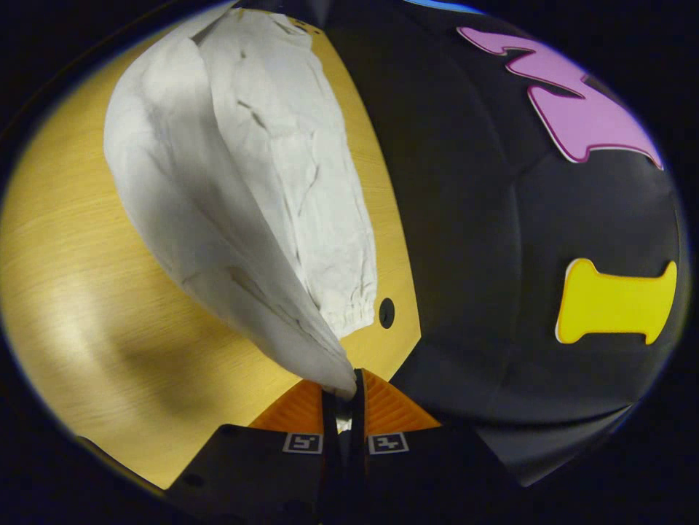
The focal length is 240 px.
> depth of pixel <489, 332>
36.8 centimetres
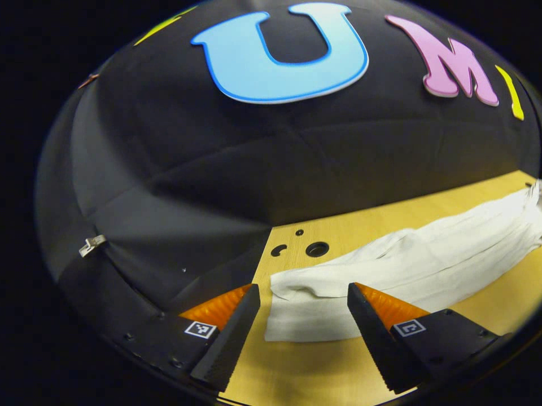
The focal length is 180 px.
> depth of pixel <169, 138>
31.0 centimetres
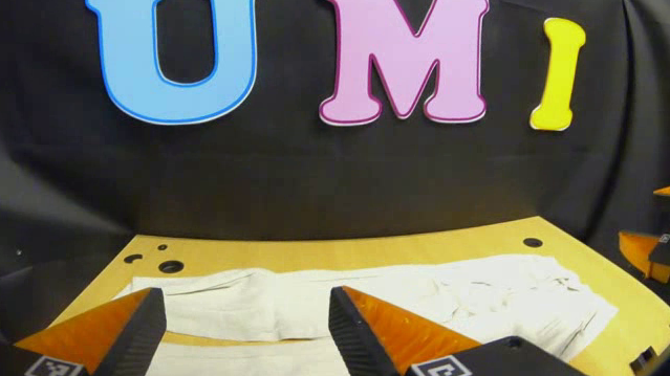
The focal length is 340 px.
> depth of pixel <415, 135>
64.8 centimetres
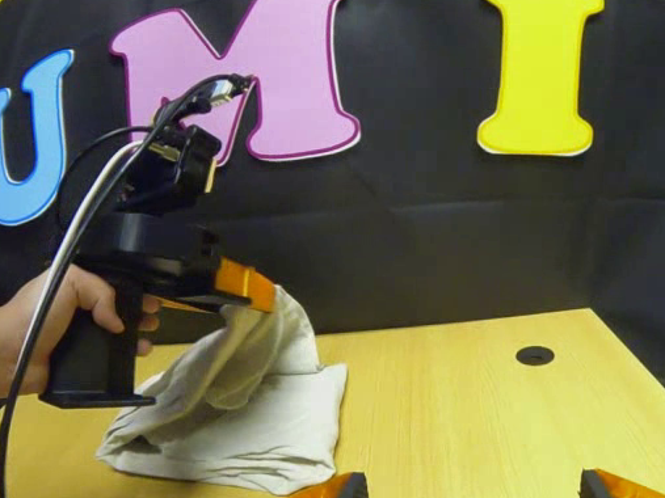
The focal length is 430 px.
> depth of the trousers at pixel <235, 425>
45.5 centimetres
